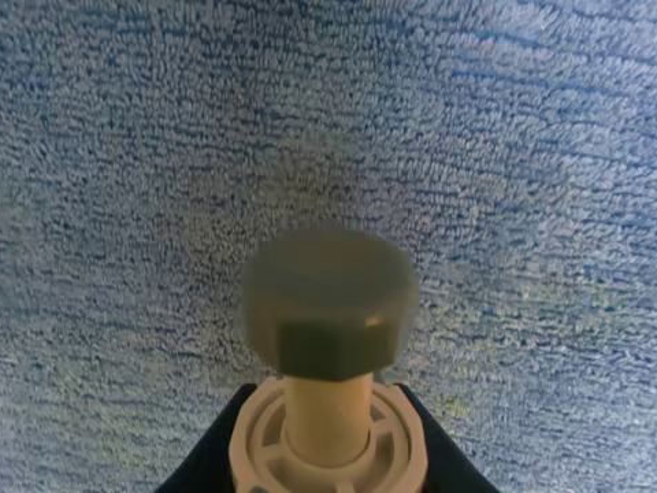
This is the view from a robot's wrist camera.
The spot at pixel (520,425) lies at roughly 0.121 metres from the camera.
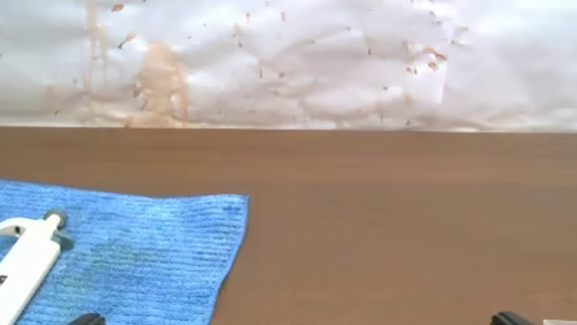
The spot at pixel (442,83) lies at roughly 0.604 metres from the camera.
